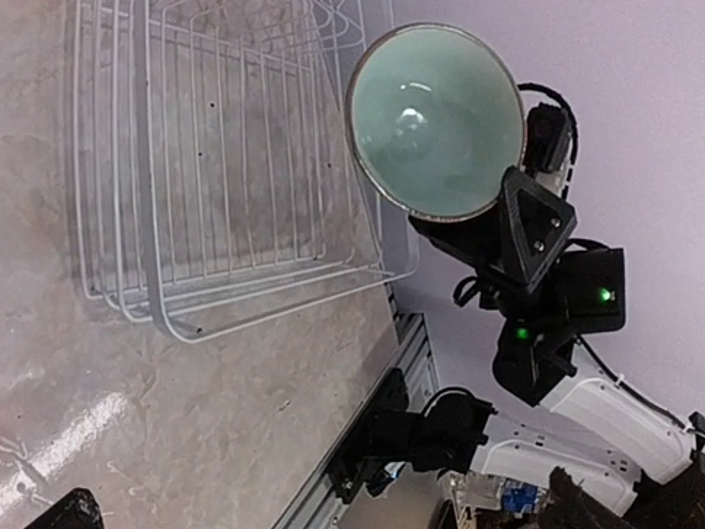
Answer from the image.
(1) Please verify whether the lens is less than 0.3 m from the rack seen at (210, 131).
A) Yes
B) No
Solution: B) No
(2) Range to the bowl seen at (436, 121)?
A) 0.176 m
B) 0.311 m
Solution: B) 0.311 m
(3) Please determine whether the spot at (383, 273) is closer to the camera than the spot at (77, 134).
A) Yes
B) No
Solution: B) No
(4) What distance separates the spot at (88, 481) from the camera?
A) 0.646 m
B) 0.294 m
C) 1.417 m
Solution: B) 0.294 m
